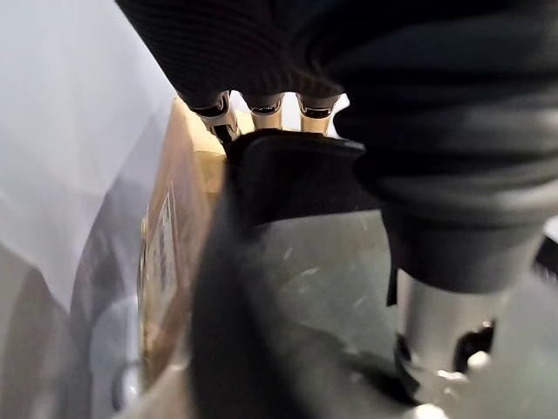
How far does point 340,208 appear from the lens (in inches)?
6.42

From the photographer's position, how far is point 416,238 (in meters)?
0.063

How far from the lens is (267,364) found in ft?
0.349

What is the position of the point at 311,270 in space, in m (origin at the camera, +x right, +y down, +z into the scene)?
(0.014, 0.023, 0.141)

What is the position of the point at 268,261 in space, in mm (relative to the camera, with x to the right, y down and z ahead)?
(-9, 18, 138)

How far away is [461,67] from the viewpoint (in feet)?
0.144

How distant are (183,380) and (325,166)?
0.116 metres

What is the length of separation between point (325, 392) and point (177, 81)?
0.401ft

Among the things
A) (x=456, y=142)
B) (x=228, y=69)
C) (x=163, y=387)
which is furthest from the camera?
(x=163, y=387)

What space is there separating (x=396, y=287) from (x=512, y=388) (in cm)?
13.5

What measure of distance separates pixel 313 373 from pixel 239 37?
0.113m

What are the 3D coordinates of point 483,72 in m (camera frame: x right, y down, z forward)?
(0.031, -0.024, 0.043)

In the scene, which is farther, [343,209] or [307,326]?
[343,209]

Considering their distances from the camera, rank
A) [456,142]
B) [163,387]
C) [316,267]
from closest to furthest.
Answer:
[456,142] < [163,387] < [316,267]

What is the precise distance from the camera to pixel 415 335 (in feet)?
0.253

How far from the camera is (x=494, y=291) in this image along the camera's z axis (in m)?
0.063

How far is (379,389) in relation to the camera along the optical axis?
103mm

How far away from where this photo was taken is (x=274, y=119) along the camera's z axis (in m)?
0.148

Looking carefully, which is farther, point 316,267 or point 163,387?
point 316,267

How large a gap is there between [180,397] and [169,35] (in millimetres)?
119

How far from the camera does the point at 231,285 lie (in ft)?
0.414

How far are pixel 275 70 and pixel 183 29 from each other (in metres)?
0.025

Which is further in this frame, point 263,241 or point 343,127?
point 263,241
